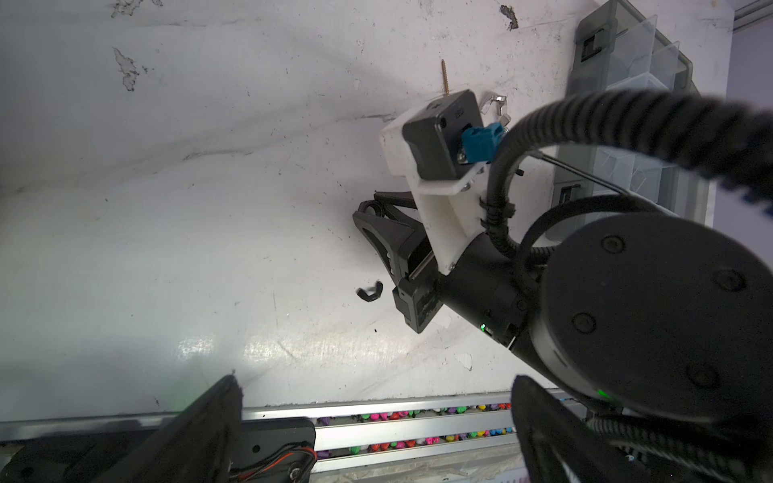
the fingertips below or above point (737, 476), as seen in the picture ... Above.
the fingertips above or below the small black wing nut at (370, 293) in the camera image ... Below.
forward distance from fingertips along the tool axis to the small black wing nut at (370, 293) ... 161 mm.
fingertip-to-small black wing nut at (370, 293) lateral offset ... 6 mm to the left.
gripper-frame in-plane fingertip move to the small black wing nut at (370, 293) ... 6 mm to the left and 82 mm down.
